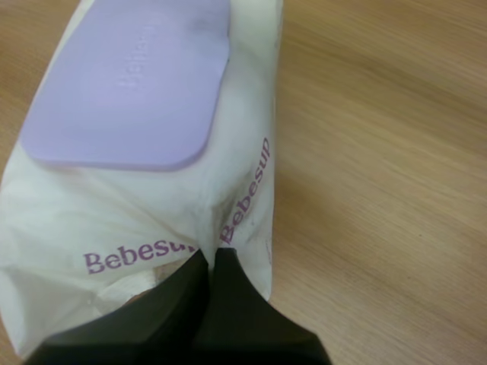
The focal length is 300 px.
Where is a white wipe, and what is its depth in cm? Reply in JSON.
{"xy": [87, 233], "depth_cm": 11.2}
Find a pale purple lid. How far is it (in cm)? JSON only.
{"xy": [127, 98], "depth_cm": 11.9}
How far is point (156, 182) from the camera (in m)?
0.110
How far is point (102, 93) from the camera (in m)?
0.119
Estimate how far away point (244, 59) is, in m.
0.146
